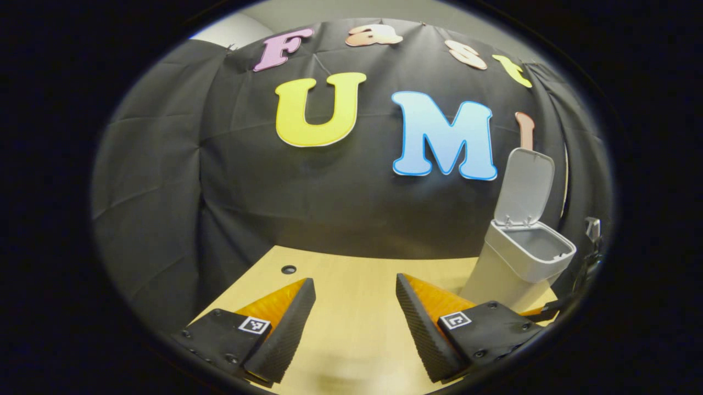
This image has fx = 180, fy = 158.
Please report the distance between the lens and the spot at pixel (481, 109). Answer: Depth: 42.6 cm.
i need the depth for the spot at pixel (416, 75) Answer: Roughly 43.0 cm from the viewpoint.
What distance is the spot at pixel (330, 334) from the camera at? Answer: Roughly 32.2 cm.
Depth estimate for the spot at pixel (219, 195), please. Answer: Approximately 64.3 cm.
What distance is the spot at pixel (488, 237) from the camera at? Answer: Depth: 30.8 cm.
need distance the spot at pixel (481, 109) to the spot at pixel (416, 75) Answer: I'd say 27.7 cm.
